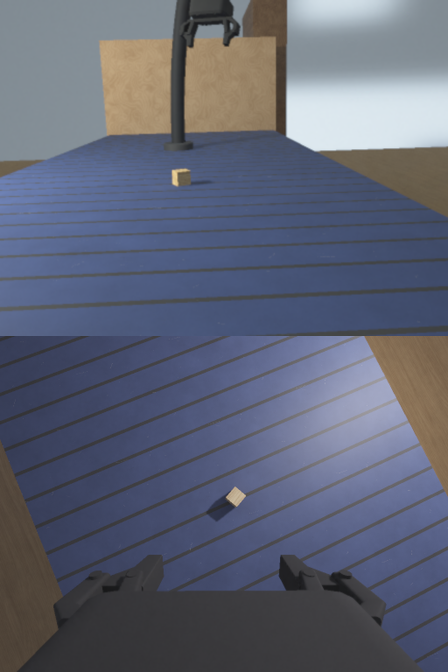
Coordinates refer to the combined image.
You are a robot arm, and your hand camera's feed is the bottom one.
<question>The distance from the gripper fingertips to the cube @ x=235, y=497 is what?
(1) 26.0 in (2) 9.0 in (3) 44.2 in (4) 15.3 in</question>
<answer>2</answer>
